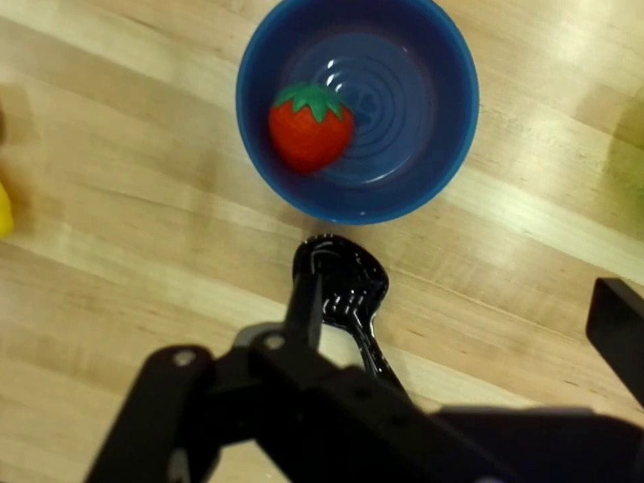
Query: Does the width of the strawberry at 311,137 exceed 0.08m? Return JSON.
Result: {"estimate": false}
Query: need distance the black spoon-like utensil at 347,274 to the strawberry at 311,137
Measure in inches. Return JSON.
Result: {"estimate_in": 3.5}
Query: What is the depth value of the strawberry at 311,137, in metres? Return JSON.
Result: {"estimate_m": 0.258}
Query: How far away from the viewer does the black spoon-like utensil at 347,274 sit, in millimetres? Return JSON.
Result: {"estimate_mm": 303}
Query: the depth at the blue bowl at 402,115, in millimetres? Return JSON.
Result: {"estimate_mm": 286}
